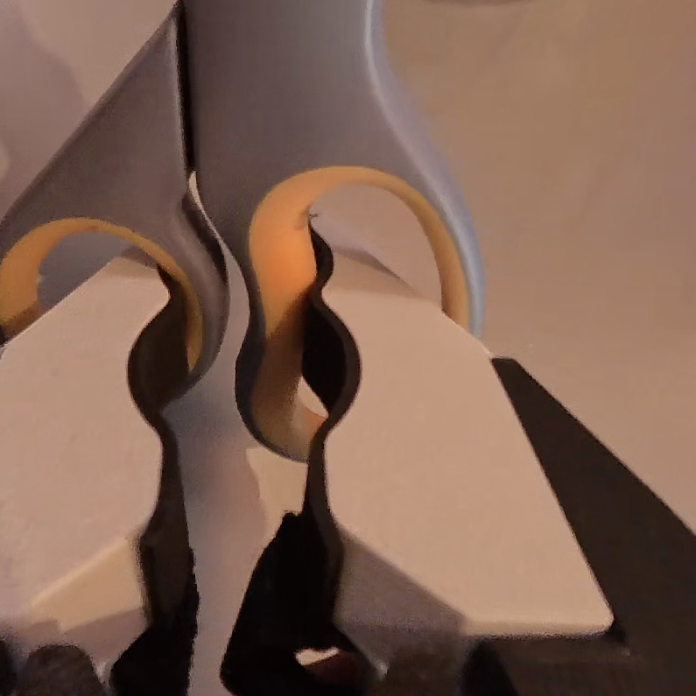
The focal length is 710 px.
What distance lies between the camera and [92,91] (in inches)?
6.01

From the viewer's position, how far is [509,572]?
7.3 centimetres

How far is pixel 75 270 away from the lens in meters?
0.148

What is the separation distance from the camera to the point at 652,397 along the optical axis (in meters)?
0.228

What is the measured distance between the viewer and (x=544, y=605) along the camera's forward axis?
0.231ft

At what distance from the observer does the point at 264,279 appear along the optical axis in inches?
4.15

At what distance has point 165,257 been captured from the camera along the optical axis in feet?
0.344

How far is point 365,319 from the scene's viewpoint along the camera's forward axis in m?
0.102

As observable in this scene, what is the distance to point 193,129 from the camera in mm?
95
